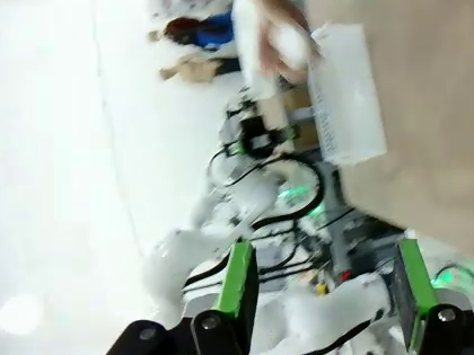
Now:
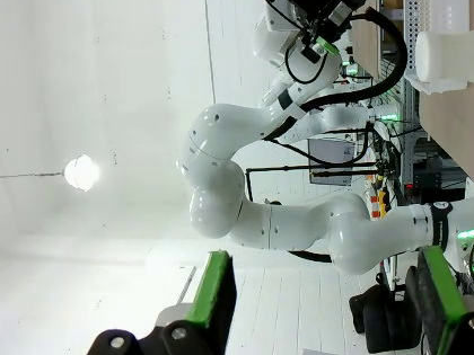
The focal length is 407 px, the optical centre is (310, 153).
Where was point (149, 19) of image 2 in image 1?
[58, 157]
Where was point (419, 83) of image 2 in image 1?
[341, 159]
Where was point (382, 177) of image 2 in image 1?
[318, 271]
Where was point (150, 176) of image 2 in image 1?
[83, 318]
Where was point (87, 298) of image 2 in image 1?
out of view
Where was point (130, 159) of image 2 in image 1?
[60, 303]
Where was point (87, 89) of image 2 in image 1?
[6, 234]
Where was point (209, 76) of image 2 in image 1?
[124, 208]
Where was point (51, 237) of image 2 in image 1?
out of view
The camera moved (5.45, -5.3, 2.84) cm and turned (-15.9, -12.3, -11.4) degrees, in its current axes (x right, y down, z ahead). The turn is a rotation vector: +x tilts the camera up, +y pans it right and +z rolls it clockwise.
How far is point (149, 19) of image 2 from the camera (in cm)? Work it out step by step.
In image 1: (58, 157)
Lens distortion: too large to triangulate
Depth by eye: about 434.2 cm
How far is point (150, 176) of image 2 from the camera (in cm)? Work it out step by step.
In image 1: (83, 318)
Lens distortion: too large to triangulate
Depth by eye: about 489.5 cm
